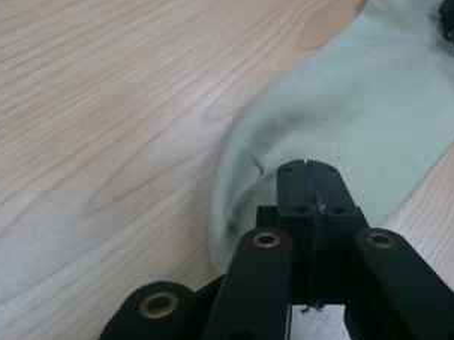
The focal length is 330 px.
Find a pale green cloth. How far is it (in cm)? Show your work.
Pixel: (367, 111)
Edge pixels: (286, 75), (400, 203)
Apparent size = √((400 − 286)² + (203 − 75)²) = 171 px
Physical size ≈ 6.5 cm
Depth = focal length × physical size / apparent size = 330 × 6.5 / 171 = 12.5 cm
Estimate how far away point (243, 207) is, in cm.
9.9
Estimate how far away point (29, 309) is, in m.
0.08
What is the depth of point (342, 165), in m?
0.11
